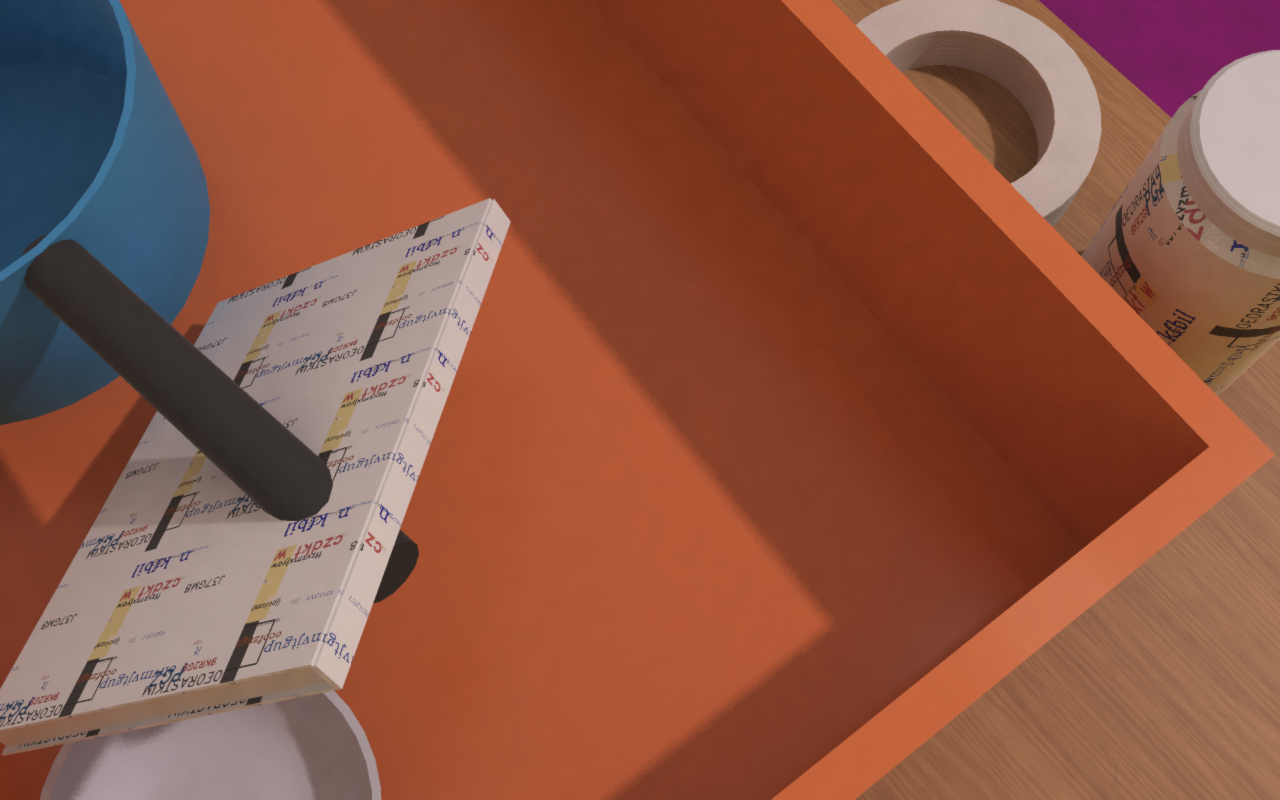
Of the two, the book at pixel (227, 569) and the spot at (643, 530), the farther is the spot at (643, 530).
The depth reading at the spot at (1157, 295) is 45.6 cm.
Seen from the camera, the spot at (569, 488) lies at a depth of 51.0 cm.
